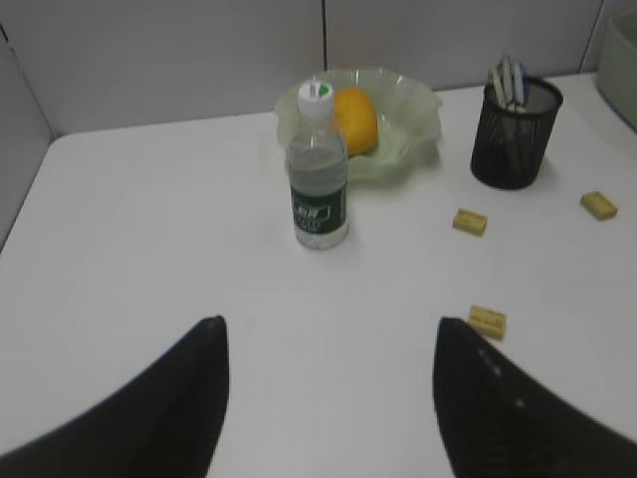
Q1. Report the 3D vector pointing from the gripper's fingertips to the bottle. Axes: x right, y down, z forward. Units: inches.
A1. (-0.2, -3.9, 13.1)

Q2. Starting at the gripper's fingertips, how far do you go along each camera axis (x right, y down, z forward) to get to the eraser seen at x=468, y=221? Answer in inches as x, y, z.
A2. (6.2, -1.3, 16.1)

